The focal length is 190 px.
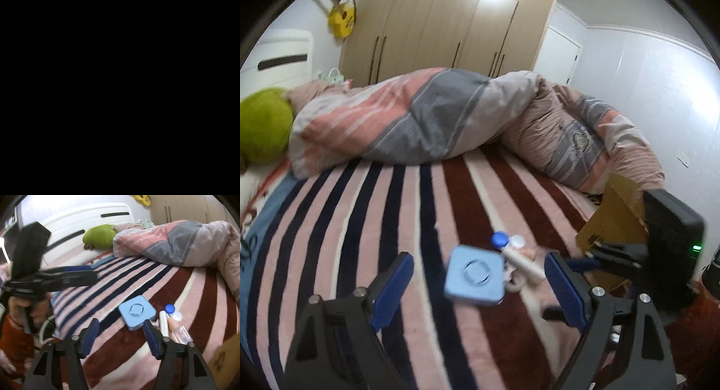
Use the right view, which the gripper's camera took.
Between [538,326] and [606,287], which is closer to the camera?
[538,326]

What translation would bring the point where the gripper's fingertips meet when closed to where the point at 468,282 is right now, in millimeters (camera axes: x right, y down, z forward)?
(-15, 72, 100)

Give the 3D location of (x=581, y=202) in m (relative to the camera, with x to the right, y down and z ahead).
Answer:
(0.337, -0.001, 0.541)

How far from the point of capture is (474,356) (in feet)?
0.572

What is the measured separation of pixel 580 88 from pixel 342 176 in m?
3.114

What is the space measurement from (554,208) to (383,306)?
0.469 metres

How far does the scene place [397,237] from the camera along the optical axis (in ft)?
0.950

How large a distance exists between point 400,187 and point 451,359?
35.5cm

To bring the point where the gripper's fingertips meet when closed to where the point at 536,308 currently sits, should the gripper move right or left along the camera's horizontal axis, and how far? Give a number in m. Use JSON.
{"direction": "right", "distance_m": 0.090}

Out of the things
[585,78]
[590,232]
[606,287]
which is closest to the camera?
[606,287]

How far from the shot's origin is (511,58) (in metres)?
1.560

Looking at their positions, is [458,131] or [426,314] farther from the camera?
[458,131]

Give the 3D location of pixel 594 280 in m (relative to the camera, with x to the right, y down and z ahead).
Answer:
(0.238, 0.159, 0.302)

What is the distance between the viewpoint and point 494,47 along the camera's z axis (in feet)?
4.724

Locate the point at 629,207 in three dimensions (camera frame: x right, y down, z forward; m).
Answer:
(0.248, 0.006, 0.229)

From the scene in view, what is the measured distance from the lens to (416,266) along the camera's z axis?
0.257 metres

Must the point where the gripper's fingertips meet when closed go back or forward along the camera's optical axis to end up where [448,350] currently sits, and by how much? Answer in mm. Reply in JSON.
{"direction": "forward", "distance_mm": 44}

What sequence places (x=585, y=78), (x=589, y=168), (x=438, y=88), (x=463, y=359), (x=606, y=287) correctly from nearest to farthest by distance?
1. (x=463, y=359)
2. (x=606, y=287)
3. (x=438, y=88)
4. (x=589, y=168)
5. (x=585, y=78)

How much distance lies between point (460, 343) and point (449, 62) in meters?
2.096

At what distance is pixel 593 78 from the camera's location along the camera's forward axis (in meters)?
1.861

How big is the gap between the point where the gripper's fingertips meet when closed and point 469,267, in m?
0.130

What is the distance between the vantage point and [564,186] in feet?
1.969

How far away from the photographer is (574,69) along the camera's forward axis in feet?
6.973

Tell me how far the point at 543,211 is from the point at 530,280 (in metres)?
0.210

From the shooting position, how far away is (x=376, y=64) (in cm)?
124.7

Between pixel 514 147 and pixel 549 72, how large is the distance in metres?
2.546

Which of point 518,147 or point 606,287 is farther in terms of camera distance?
point 518,147
